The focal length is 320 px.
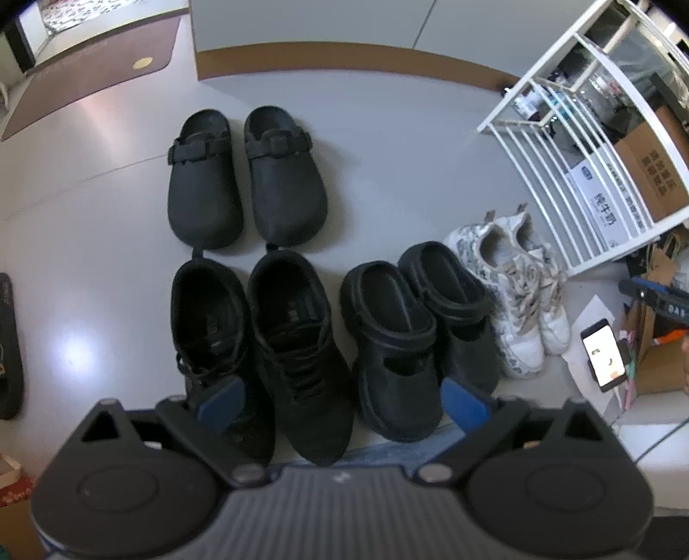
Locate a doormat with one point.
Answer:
[95,82]

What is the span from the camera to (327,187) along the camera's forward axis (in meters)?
0.53

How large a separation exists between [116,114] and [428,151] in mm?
709

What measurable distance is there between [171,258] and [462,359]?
18.25 inches

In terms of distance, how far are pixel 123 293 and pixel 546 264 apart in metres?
0.69

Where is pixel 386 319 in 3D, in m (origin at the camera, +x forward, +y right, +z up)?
(0.430, 0.059, -0.024)

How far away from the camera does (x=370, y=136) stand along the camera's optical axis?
0.58 metres

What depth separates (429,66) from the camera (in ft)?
2.11

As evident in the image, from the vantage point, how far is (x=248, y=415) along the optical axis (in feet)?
1.16

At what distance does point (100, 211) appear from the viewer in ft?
1.43

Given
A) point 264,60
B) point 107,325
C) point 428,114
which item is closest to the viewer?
point 107,325

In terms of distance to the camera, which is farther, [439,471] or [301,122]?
[301,122]

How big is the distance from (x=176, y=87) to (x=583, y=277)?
3.512 ft

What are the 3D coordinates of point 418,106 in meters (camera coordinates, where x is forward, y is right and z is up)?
(0.638, 0.178, 0.466)

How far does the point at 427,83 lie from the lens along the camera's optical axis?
0.68 m

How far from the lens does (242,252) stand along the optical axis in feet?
1.53

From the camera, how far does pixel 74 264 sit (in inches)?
15.92

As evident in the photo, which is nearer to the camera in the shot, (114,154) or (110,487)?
(110,487)
